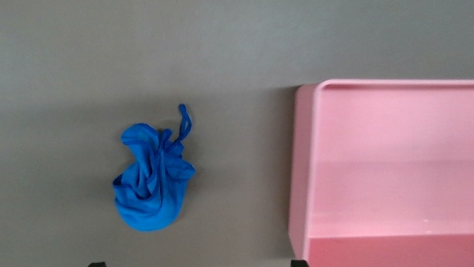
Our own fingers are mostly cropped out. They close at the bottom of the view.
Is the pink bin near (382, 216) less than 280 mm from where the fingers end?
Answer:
No.
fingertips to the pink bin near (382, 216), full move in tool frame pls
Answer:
Right 251 mm / down 66 mm / forward 279 mm.
